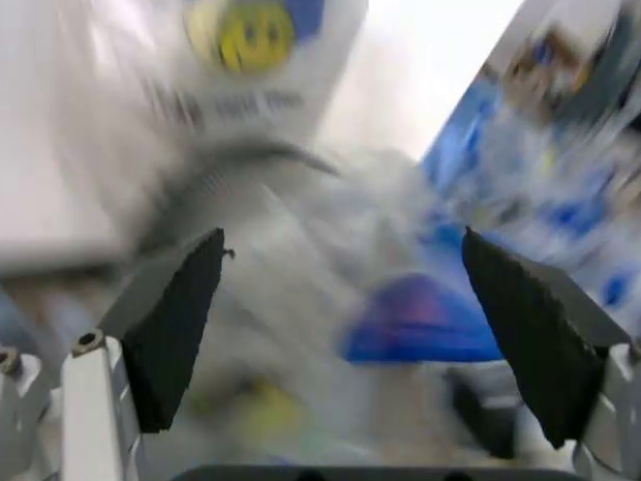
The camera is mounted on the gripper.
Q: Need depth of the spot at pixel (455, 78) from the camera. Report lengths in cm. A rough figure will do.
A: The spot at pixel (455, 78) sits about 65 cm away.
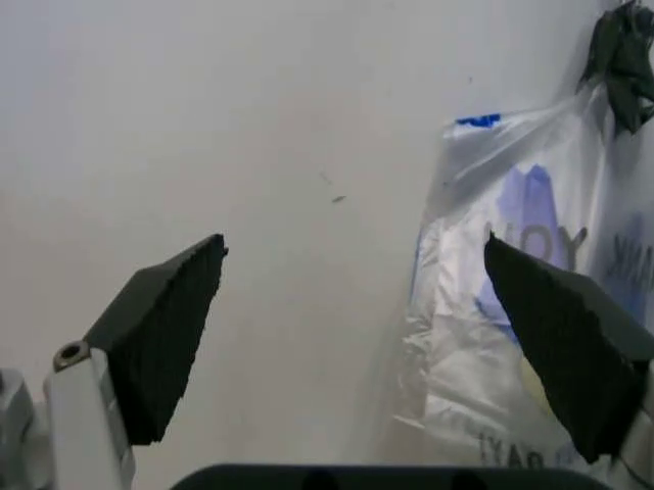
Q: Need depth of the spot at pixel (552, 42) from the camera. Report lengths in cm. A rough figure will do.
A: The spot at pixel (552, 42) sits about 31 cm away.
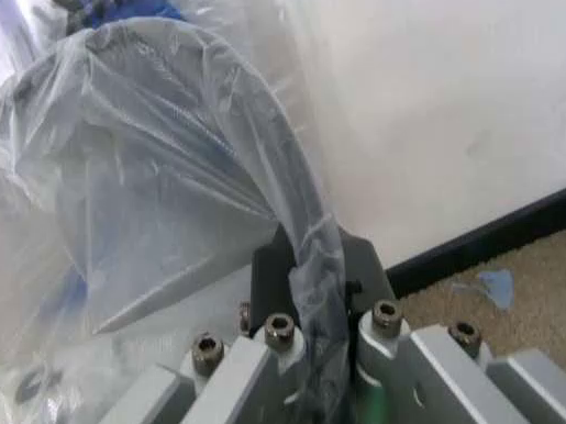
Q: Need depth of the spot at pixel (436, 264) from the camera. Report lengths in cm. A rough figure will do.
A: The spot at pixel (436, 264) sits about 53 cm away.
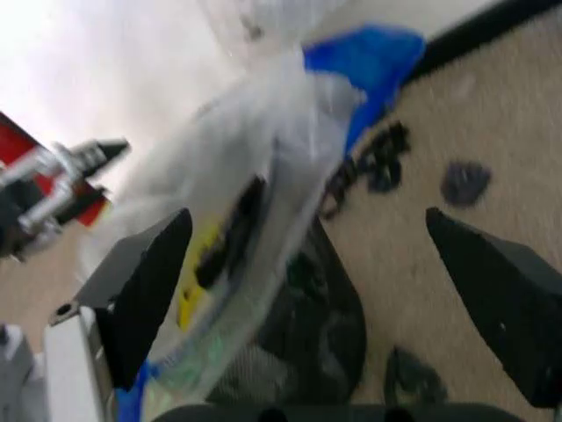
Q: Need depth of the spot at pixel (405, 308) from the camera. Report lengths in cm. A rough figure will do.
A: The spot at pixel (405, 308) sits about 38 cm away.
